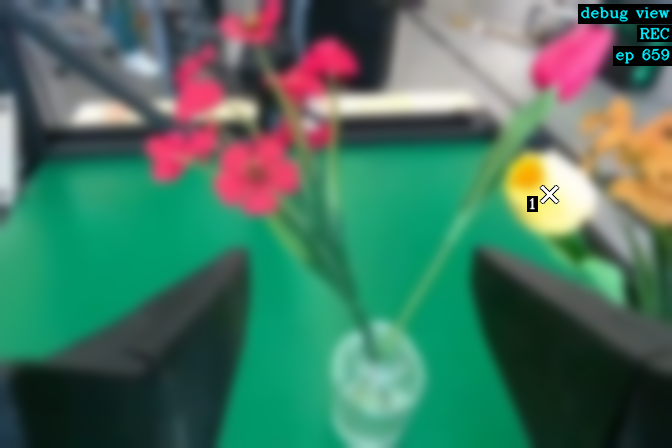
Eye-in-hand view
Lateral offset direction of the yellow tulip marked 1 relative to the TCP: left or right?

right

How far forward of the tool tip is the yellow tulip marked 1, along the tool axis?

8 centimeters

